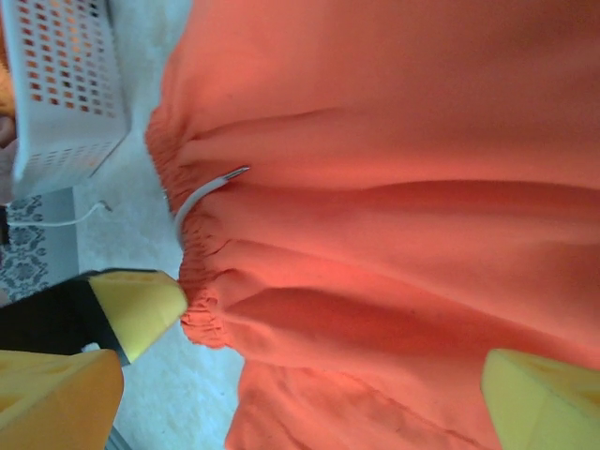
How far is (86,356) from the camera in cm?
8.3

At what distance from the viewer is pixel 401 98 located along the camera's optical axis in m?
0.14

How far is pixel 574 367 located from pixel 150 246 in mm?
385

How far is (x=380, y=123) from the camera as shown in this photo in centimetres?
14.7

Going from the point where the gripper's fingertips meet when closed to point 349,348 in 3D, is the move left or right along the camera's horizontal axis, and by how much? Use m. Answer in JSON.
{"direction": "right", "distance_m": 0.020}

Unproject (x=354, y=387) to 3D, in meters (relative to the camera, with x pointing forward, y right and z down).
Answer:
(0.170, 0.025, 0.074)

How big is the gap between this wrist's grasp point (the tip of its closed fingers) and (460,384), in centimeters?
7.2

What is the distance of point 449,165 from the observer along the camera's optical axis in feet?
0.42

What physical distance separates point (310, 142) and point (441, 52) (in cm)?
6.4

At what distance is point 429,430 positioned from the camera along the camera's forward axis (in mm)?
144

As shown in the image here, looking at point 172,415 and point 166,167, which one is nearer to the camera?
point 166,167

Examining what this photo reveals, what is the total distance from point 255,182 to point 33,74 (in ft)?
0.88

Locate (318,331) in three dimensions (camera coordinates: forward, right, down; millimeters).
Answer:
(169, 8, 47)

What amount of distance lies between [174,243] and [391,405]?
0.852ft

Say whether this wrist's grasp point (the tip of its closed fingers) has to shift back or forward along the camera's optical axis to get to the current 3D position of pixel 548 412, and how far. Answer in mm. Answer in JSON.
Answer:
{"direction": "back", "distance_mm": 22}

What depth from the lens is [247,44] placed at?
0.18m

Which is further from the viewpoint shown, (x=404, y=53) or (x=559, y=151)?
(x=404, y=53)

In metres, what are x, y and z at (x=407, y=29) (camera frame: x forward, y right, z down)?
(0.135, 0.040, -0.074)

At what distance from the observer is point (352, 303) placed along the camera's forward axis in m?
0.17

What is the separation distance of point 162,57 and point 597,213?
354 millimetres

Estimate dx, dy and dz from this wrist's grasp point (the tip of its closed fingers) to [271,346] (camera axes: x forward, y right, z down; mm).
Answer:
(90, -15, 23)

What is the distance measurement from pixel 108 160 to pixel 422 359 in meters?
0.46

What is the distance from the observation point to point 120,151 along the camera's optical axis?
0.44 metres

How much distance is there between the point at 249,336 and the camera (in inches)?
7.74

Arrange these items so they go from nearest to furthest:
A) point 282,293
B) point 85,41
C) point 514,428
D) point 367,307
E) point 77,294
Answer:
point 514,428 → point 367,307 → point 282,293 → point 77,294 → point 85,41

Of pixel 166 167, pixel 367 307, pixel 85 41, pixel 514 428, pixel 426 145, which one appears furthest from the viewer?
pixel 85 41
